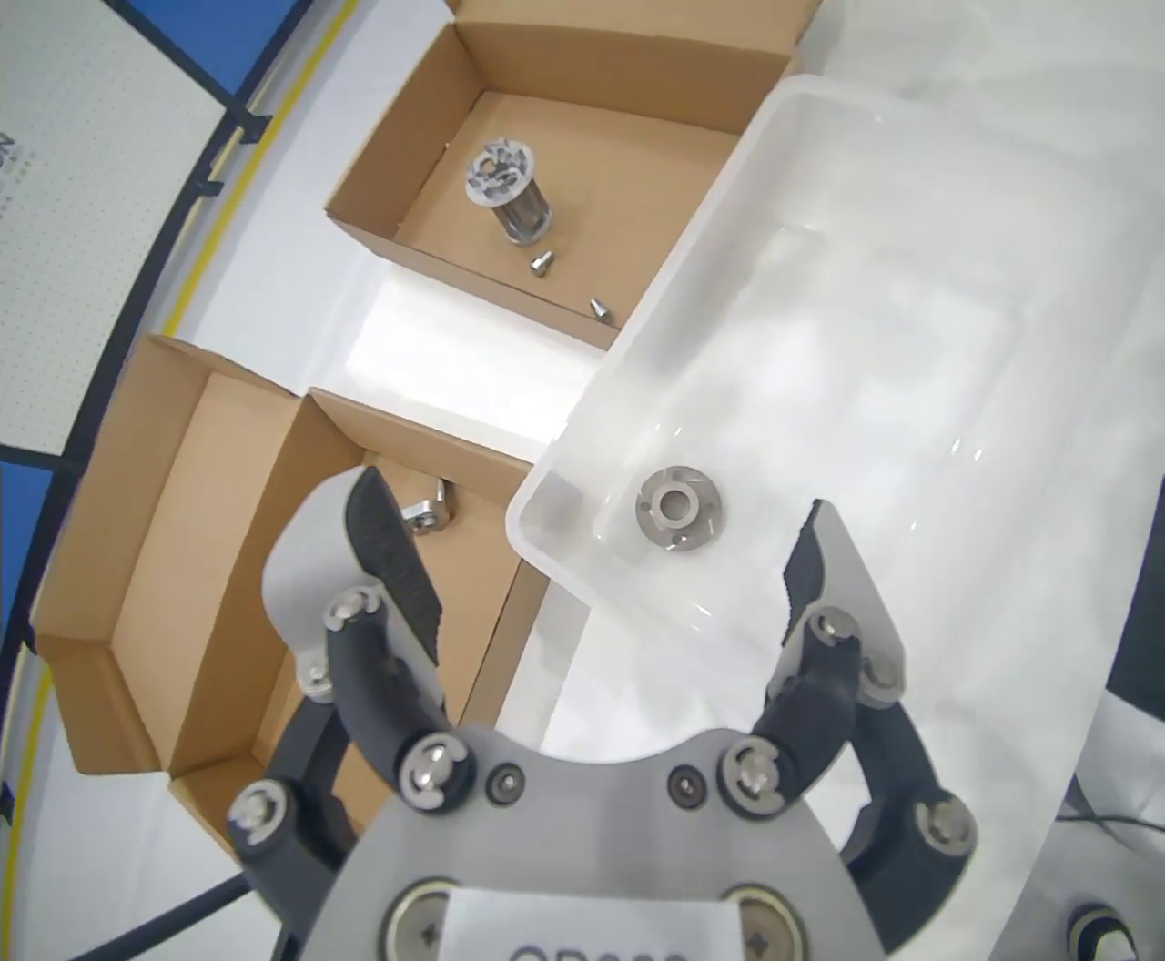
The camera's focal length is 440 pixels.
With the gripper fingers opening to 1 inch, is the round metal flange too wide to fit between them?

Yes

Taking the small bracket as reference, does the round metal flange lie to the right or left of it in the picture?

right

